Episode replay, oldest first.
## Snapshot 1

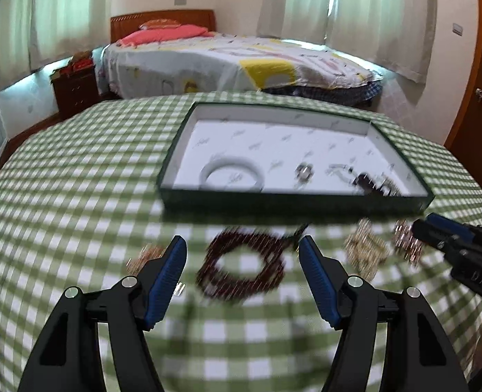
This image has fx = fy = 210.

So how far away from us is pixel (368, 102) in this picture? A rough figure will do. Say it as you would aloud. one hundred thirty-seven centimetres
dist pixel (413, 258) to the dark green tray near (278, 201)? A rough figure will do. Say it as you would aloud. sixteen centimetres
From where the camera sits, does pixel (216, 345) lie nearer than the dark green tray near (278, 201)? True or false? true
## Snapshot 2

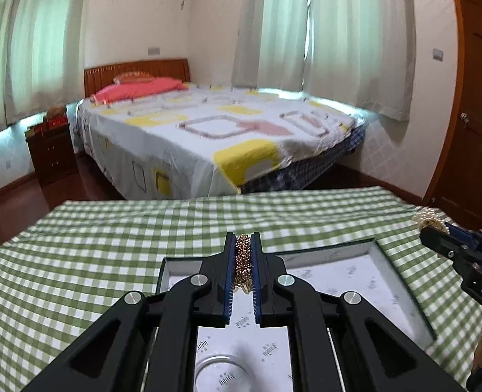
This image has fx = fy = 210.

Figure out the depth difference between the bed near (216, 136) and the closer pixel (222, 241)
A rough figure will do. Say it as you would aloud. twenty-five centimetres
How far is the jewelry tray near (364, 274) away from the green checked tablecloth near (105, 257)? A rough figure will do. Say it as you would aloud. forty-one centimetres
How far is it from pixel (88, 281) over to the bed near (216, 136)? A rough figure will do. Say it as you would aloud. forty-eight centimetres
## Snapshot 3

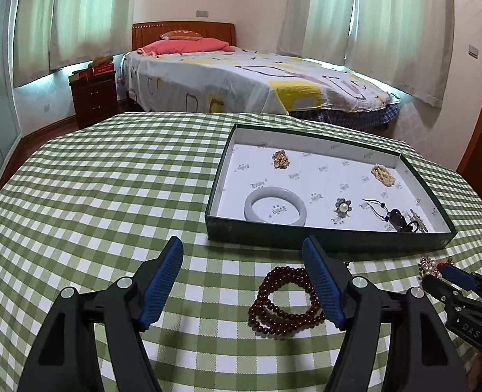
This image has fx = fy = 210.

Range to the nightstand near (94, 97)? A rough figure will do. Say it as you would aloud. one hundred forty-six centimetres
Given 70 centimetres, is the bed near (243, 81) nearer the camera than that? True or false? true
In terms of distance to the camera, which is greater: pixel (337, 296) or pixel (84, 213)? pixel (84, 213)
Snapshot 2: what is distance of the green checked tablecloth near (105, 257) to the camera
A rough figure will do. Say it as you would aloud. twenty-eight centimetres
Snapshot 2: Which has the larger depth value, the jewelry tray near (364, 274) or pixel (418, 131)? pixel (418, 131)
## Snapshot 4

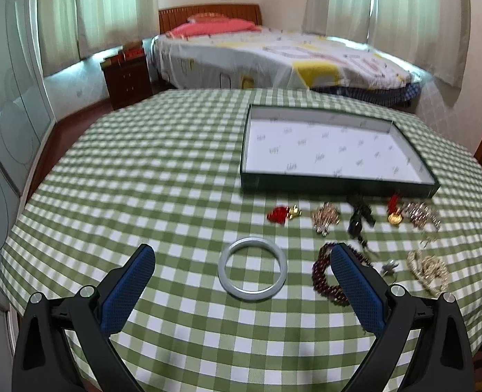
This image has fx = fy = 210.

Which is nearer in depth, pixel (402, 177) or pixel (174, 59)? pixel (402, 177)
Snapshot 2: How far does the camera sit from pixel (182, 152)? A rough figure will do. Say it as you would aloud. fifty centimetres
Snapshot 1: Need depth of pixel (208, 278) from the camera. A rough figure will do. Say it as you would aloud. fifteen centimetres
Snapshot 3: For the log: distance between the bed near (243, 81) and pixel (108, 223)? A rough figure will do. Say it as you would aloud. fifty-two centimetres
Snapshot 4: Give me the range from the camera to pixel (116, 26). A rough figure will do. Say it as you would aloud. one hundred thirty-eight centimetres
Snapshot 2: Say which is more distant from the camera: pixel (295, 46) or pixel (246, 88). pixel (246, 88)
